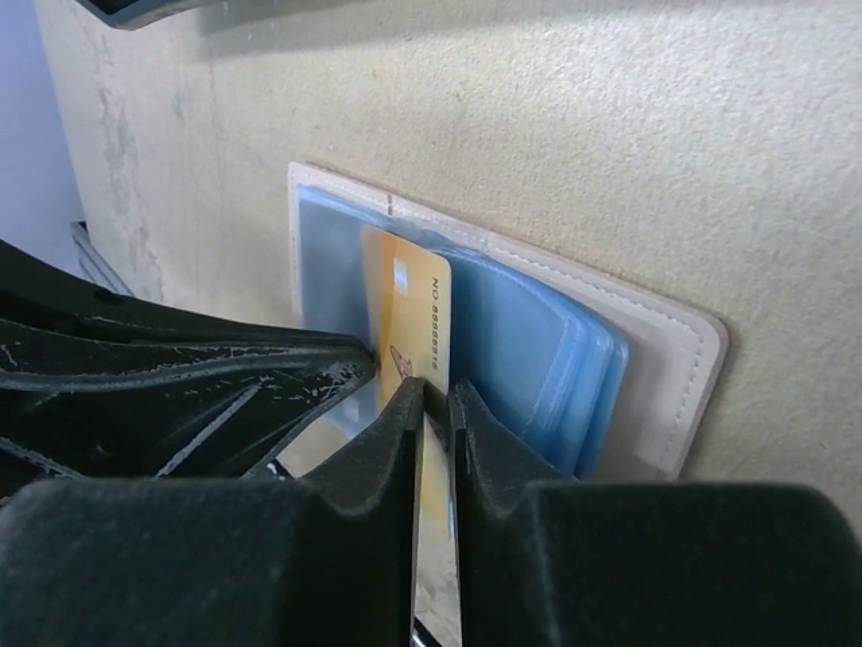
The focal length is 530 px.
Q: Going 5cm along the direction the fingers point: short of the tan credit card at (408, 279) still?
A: no
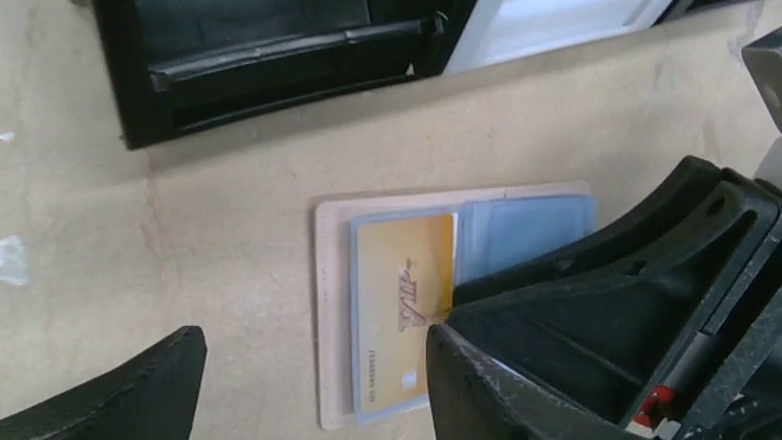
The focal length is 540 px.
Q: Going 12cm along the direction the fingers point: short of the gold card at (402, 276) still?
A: no
